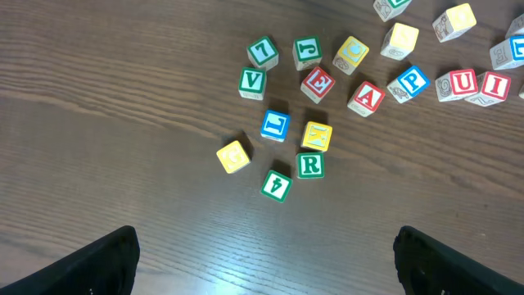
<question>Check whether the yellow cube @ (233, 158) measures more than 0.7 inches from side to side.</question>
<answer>Yes.</answer>
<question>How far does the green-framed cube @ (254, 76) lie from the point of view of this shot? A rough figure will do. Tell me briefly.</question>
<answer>13 inches.</answer>
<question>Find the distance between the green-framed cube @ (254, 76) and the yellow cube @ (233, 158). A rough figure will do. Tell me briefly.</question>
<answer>About 4 inches apart.</answer>
